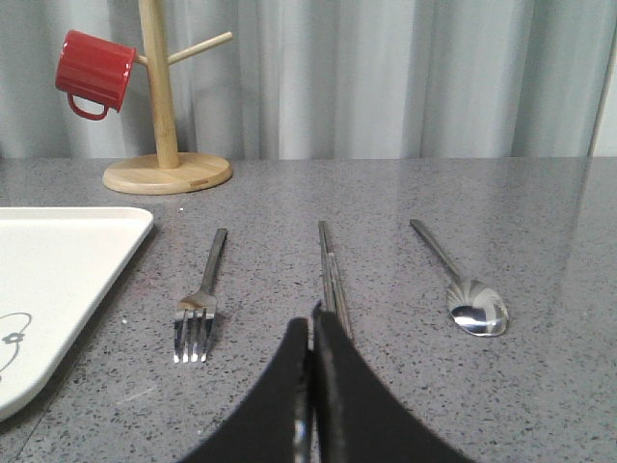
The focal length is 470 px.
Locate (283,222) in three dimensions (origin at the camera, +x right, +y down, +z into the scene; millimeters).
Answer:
(-21, 2, 455)

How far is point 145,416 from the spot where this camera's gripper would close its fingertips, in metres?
0.150

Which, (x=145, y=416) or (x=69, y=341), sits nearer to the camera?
(x=145, y=416)

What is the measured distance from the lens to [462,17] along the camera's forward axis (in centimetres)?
61.2

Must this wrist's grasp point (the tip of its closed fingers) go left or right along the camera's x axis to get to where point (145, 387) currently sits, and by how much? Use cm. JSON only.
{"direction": "left", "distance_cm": 8.6}

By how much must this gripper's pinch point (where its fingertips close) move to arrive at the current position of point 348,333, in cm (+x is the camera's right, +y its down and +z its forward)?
(2.3, 3.7, 17.3)

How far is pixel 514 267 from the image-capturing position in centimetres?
37.2

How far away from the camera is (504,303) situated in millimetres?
325

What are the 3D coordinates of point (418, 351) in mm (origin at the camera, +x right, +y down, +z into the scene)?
(65, 76, 275)

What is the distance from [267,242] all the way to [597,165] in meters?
0.496

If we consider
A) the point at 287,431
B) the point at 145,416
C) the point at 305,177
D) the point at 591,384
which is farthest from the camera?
the point at 305,177

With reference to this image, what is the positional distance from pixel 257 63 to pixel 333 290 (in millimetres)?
397

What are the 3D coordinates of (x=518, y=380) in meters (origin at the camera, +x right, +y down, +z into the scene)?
(0.112, 0.084, 0.253)

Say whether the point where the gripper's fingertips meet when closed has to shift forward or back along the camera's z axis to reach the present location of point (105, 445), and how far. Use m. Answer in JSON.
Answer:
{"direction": "forward", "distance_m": 0.096}

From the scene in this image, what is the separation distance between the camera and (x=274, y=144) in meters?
0.665

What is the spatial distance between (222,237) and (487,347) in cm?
23.3

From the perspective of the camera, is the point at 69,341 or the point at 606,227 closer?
the point at 69,341

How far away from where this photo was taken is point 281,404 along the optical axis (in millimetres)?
76

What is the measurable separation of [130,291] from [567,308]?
0.974ft

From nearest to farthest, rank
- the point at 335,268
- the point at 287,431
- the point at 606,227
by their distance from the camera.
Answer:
the point at 287,431 < the point at 335,268 < the point at 606,227

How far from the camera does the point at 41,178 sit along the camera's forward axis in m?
0.574

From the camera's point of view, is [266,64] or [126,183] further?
[266,64]

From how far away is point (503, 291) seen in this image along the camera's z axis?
0.338 metres

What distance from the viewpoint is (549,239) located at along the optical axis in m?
0.421

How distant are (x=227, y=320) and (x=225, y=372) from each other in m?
0.049

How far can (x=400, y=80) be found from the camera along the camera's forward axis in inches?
24.70

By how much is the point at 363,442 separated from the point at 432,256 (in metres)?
0.339
